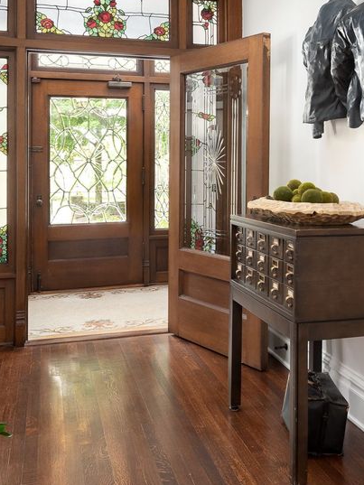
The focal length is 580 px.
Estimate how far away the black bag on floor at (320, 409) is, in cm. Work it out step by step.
Edges: (314, 371), (314, 456)
Actual size ≈ 36.9 cm
Size in pixels = 456 - 371 = 85 px
Distance from the camera = focal length * actual size / size in pixels = 580 * 36.9 / 85 = 251.8 cm
